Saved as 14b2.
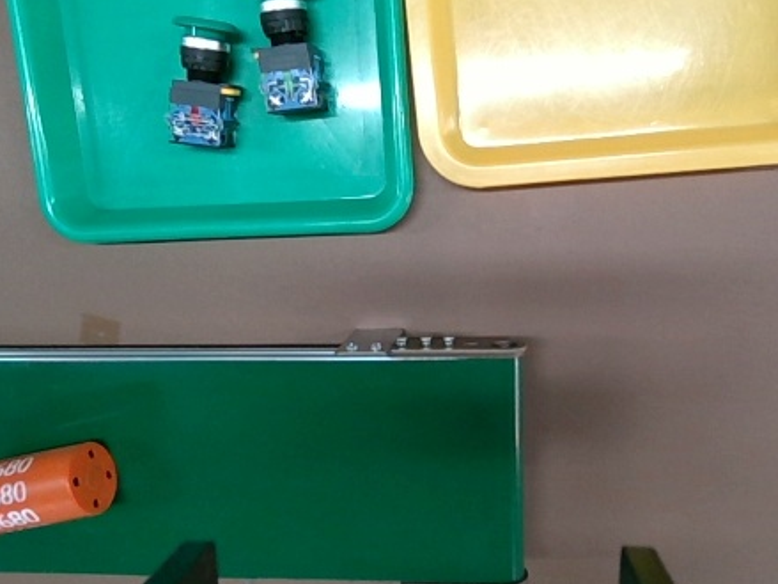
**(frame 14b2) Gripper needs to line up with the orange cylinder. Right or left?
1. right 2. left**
2

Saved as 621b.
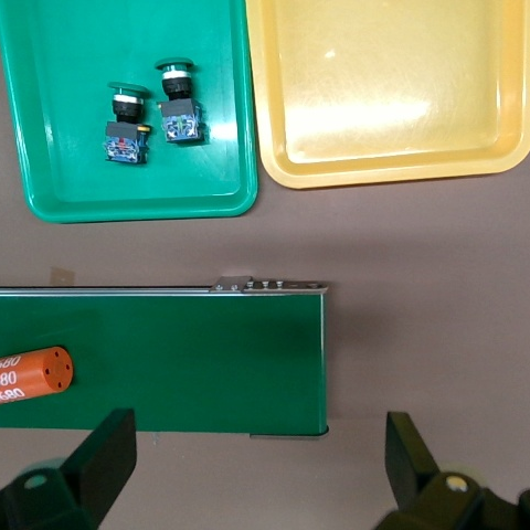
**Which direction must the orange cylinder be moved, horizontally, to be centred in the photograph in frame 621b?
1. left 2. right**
2

